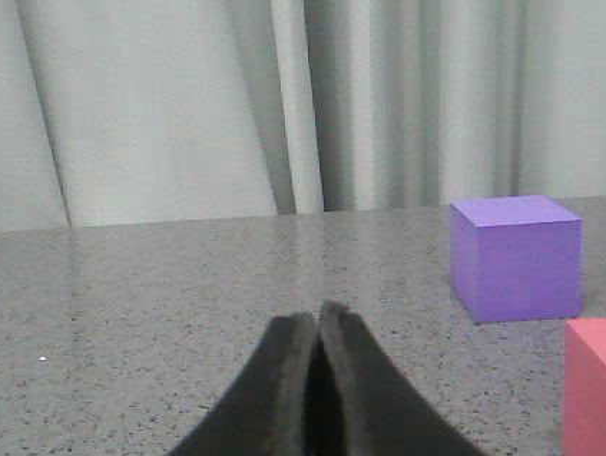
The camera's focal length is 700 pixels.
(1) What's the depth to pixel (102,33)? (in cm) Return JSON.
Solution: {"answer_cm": 63.2}
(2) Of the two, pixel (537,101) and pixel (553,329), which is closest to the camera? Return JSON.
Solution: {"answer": "pixel (553,329)"}
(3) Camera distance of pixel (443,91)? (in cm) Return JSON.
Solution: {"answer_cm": 65.8}
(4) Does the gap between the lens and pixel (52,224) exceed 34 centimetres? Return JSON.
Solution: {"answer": true}
